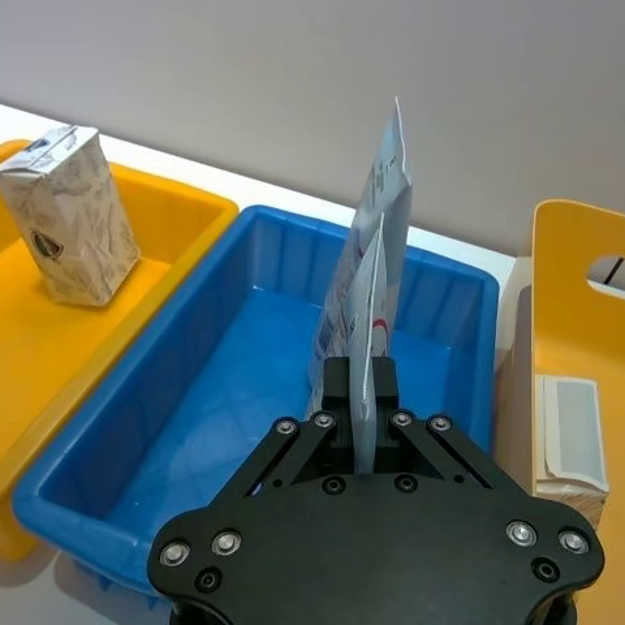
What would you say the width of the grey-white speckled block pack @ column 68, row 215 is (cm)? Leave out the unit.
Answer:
6.4
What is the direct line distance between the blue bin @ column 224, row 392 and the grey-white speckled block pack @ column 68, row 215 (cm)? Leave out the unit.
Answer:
13.7
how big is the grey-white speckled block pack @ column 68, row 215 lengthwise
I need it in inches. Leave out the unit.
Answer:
4.1
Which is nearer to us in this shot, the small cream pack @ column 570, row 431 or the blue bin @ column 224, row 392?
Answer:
small cream pack
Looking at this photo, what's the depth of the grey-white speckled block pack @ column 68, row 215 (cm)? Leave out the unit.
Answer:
29.2
